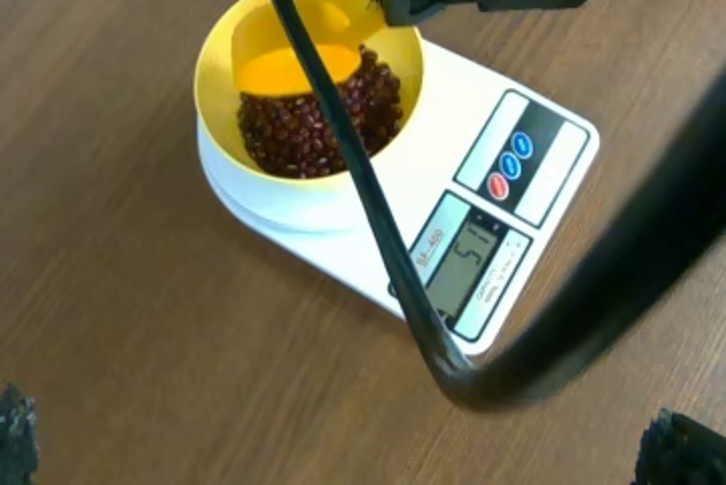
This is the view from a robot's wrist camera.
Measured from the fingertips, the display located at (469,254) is 275 mm away.
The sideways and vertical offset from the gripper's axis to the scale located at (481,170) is 76 mm right and 69 mm down.
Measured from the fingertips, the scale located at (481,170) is 292 mm away.
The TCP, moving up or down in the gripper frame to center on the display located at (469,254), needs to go 108 mm down.
